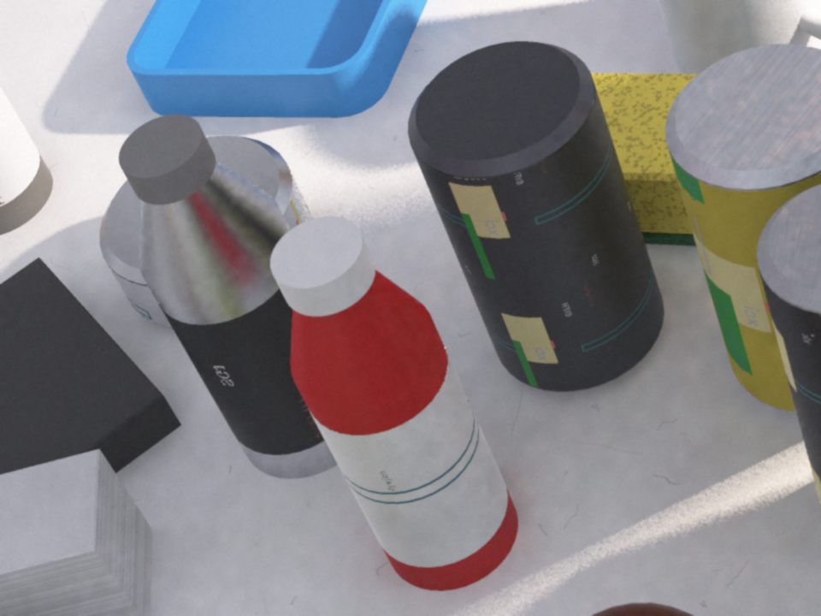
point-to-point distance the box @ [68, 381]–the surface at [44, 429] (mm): 24
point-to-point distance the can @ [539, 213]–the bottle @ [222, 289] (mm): 111
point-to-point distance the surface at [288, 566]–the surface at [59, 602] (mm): 83
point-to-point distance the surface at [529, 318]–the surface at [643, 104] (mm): 117
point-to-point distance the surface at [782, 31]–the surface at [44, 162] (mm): 340
